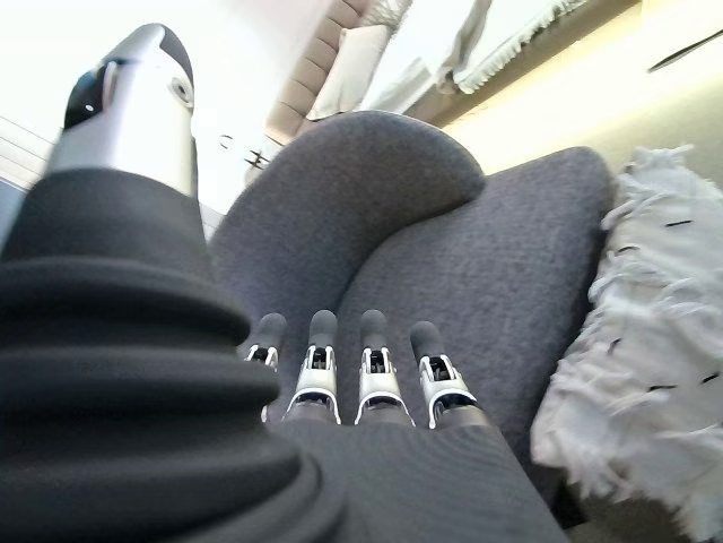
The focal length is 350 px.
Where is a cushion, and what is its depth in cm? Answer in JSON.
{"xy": [645, 362], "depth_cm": 37.2}
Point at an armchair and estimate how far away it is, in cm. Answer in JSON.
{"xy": [452, 260], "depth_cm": 62.3}
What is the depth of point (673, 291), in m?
0.39
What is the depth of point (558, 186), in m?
0.53
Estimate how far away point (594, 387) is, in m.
0.39
